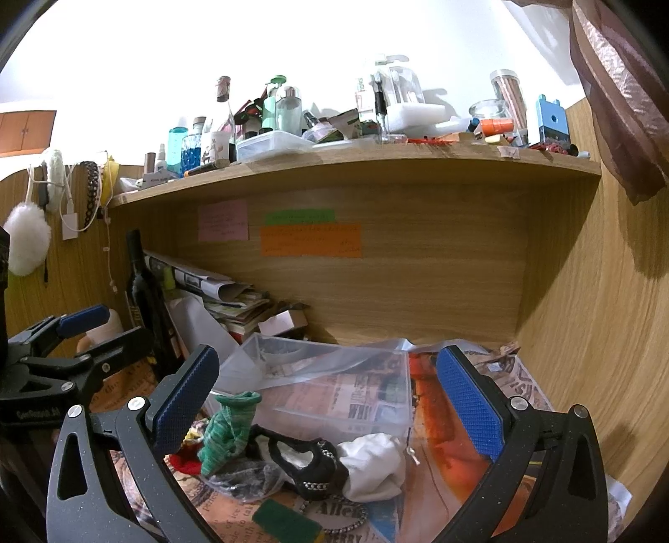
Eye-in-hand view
Is a newspaper-covered desk in the frame? Yes or no?
Answer: yes
Okay, the shelf at (356, 161) versus the spot at (238, 97): which one's closer to the camera? If something is missing from the image, reply "NOT_FOUND".
Answer: the shelf at (356, 161)
Where in the image can you see the crumpled white cloth? If something is missing from the image, reply "NOT_FOUND".
Answer: (372, 464)
